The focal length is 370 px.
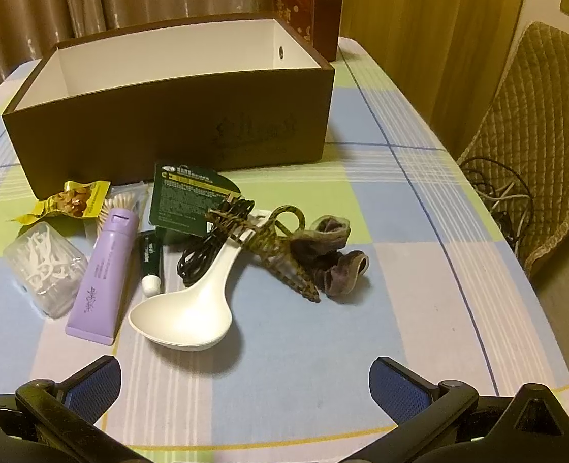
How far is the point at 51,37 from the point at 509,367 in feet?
6.21

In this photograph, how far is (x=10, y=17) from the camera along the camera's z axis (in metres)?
1.20

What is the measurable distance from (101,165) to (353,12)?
0.70m

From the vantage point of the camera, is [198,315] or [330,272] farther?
[330,272]

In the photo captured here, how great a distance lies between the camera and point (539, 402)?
0.07 metres

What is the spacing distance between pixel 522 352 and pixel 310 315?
0.666ft

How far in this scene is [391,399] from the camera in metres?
0.11

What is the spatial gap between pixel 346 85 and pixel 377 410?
1.746 ft

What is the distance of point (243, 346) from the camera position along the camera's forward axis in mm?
276

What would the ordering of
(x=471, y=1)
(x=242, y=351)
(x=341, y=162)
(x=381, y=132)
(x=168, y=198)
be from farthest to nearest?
(x=471, y=1) → (x=381, y=132) → (x=341, y=162) → (x=168, y=198) → (x=242, y=351)

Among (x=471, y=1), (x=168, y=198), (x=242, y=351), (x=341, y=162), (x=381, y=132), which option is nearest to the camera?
(x=242, y=351)

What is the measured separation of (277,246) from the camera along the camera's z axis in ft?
1.03

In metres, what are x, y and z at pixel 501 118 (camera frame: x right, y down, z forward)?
(0.575, -0.306, 0.851)

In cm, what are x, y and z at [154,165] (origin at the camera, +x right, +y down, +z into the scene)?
(-14.1, -7.5, 39.6)

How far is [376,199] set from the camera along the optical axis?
1.361 ft

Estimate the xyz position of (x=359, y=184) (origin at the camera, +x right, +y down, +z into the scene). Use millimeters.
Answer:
(87, -54, 430)

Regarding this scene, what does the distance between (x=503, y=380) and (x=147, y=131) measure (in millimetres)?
409

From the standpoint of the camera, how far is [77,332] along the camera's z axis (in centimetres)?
26.5

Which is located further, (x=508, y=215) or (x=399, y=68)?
(x=399, y=68)

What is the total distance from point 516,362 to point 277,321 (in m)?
0.22

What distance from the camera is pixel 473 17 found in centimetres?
78.6

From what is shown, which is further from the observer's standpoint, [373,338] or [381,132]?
[381,132]

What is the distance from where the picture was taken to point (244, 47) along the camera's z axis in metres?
0.56
